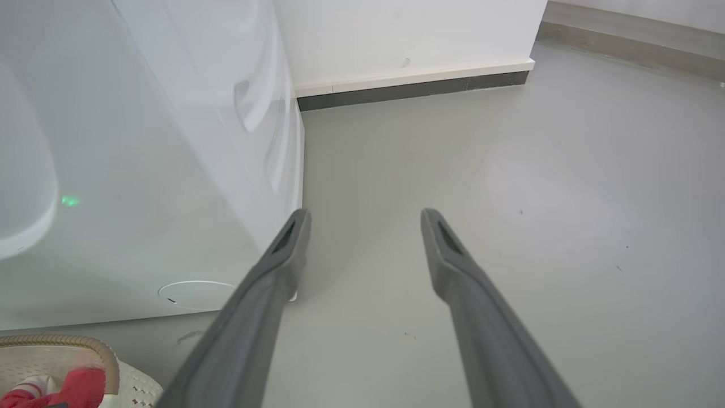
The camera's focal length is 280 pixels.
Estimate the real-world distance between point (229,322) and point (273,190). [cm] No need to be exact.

34 cm

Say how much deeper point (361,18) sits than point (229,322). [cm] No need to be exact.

63 cm

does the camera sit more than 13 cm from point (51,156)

yep

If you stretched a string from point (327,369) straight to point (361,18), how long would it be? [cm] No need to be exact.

76 cm

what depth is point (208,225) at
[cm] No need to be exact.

27 cm

